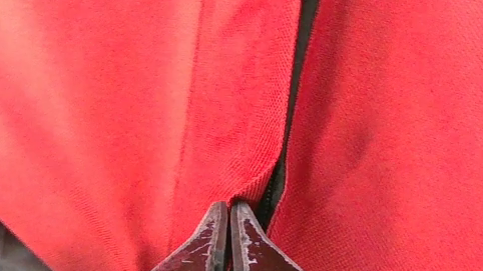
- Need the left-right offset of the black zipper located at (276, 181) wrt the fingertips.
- Right 0.6 inches
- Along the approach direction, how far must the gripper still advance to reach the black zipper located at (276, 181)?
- 0.5 inches
